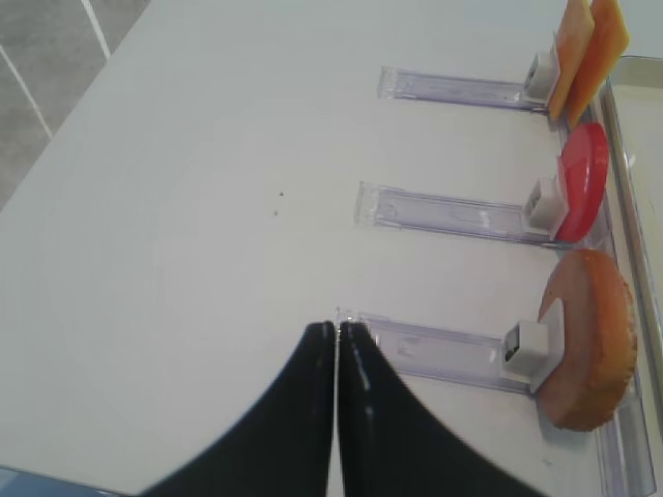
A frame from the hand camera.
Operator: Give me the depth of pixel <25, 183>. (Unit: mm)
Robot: 396 mm
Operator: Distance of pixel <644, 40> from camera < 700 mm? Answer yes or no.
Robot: Yes
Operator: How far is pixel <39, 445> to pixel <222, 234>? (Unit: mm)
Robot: 164 mm
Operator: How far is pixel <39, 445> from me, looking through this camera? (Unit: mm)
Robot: 292 mm
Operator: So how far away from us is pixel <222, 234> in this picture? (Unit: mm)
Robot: 360 mm
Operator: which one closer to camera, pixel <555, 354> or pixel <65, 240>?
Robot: Pixel <555, 354>
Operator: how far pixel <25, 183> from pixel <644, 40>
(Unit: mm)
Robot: 539 mm
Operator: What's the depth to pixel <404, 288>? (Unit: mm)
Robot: 330 mm
